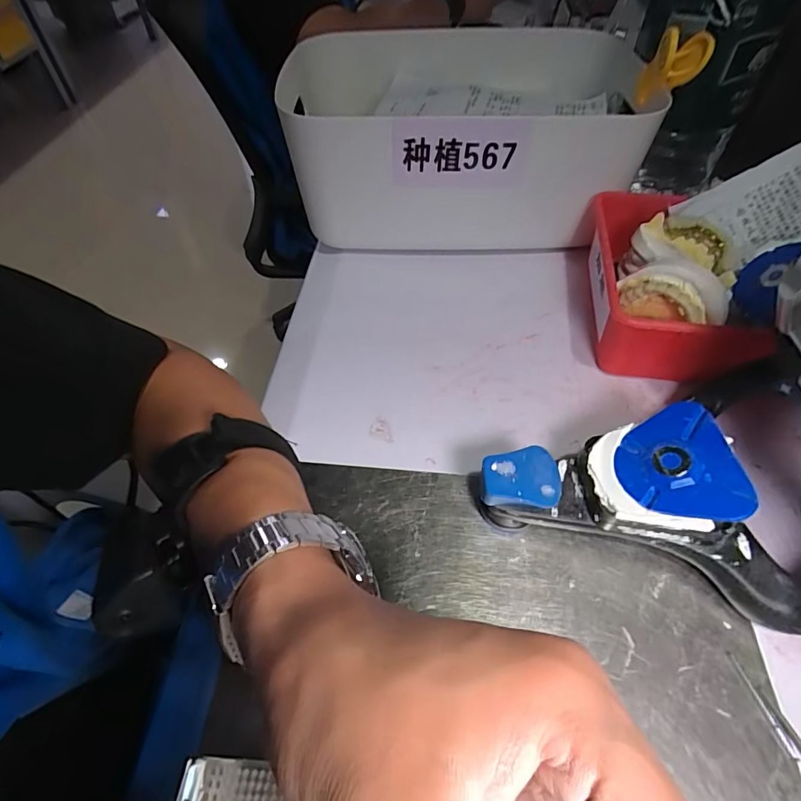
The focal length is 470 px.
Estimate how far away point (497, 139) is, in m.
0.39
